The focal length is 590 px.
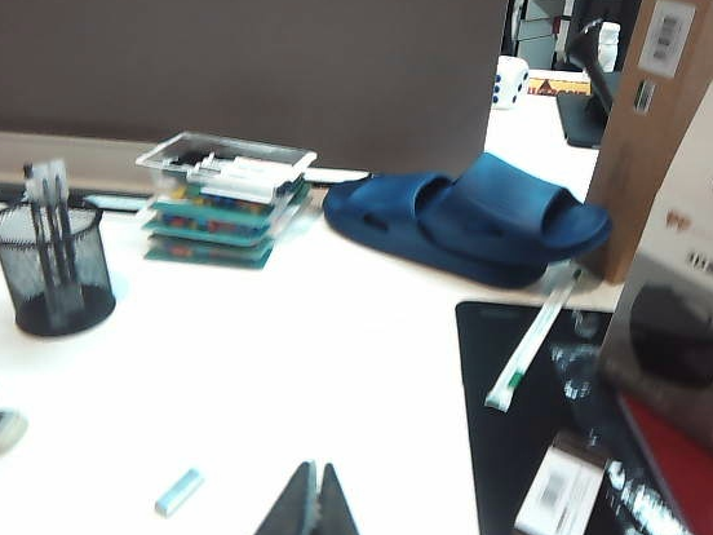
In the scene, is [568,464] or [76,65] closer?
[568,464]

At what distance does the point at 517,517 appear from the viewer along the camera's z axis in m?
0.380

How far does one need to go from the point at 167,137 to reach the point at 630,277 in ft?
1.997

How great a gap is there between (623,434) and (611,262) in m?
0.233

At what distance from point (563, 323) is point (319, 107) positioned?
405 mm

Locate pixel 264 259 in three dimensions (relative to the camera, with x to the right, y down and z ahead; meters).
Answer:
(-0.100, -0.009, 0.640)

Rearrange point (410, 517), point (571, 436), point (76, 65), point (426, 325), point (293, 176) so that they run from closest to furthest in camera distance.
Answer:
point (410, 517), point (571, 436), point (426, 325), point (293, 176), point (76, 65)

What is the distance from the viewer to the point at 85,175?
789 mm

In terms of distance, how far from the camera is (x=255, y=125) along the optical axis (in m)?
0.770

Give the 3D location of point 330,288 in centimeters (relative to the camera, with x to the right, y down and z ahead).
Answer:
(-2.7, 2.2, 59.8)

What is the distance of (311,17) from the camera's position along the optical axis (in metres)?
0.688

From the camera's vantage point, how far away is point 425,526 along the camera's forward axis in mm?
377

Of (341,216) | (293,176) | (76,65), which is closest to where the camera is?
(293,176)

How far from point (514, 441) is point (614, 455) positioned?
6.9 centimetres

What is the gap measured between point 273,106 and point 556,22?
10.895 ft

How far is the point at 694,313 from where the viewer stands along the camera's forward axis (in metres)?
0.396

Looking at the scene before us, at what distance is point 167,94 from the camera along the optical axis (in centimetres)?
75.8

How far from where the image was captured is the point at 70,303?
51.3 cm

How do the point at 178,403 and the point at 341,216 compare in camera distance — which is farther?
the point at 341,216

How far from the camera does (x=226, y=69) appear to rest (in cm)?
73.2

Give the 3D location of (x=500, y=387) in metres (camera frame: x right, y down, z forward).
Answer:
(0.116, 0.096, 0.472)

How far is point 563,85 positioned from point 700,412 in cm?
94.2

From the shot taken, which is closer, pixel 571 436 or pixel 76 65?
pixel 571 436
